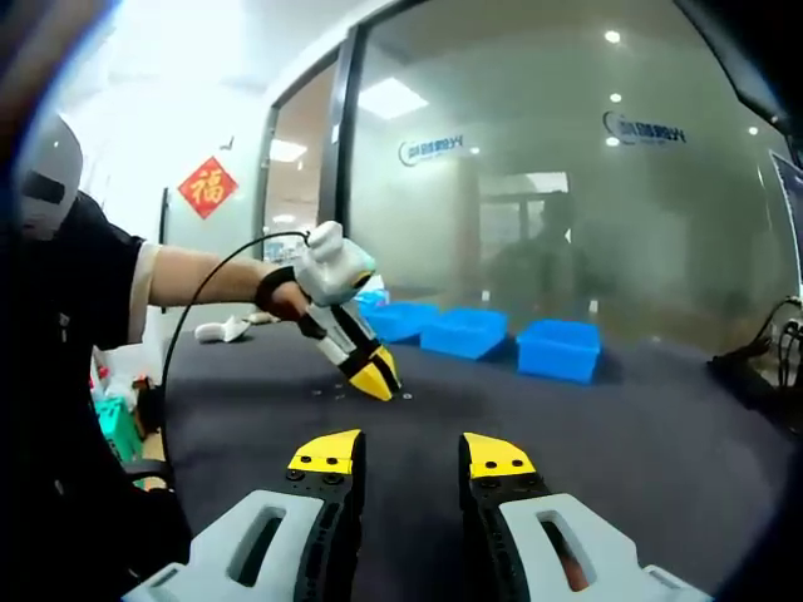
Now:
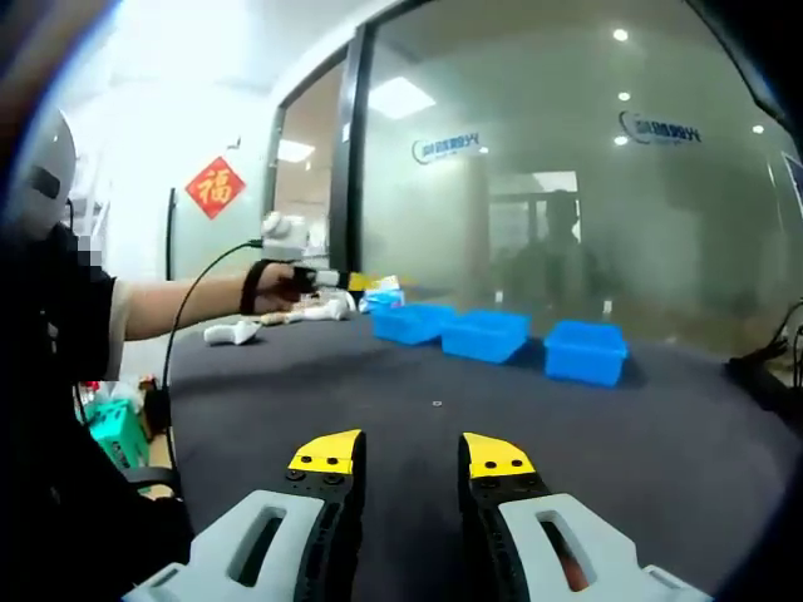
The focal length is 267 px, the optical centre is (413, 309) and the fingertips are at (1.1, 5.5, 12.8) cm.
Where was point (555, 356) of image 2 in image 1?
[527, 353]
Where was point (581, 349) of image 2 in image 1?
[555, 346]
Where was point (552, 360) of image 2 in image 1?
[524, 356]
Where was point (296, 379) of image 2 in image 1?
[287, 377]
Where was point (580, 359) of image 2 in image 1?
[554, 355]
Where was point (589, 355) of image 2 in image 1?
[563, 352]
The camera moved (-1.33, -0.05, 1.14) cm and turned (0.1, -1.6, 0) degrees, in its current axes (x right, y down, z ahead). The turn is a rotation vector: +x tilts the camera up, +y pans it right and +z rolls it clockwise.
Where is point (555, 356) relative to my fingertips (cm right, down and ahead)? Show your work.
Same point in image 1: (527, 353)
Lens distortion: too large to triangulate
Estimated depth ~ 31.9 cm
Right of the camera ~ 19.1 cm
Down from the camera ~ 6.4 cm
Offset = (right, down, depth) - fingertips = (19.1, 6.4, 31.9) - (1.1, 5.5, 12.8) = (18.0, 0.9, 19.1) cm
Between the fingers? no
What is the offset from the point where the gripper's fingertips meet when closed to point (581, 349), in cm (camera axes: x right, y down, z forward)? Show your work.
Same point in image 1: (555, 346)
Lens distortion: too large to triangulate
Estimated depth ~ 29.3 cm
Right of the camera ~ 21.7 cm
Down from the camera ~ 5.2 cm
Offset = (right, down, depth) - fingertips = (21.7, 5.2, 29.3) - (1.1, 5.5, 12.8) = (20.6, -0.3, 16.5) cm
Between the fingers? no
